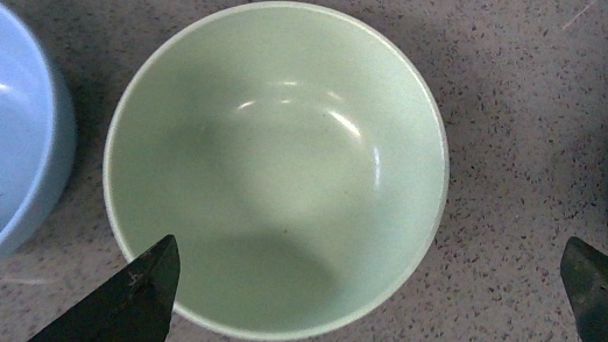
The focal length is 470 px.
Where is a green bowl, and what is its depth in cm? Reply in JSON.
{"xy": [277, 139], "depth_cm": 23.1}
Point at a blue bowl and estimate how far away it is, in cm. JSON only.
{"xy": [13, 135], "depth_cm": 23.1}
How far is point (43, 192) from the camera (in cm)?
18.1
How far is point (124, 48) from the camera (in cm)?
24.3
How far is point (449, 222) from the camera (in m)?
0.226
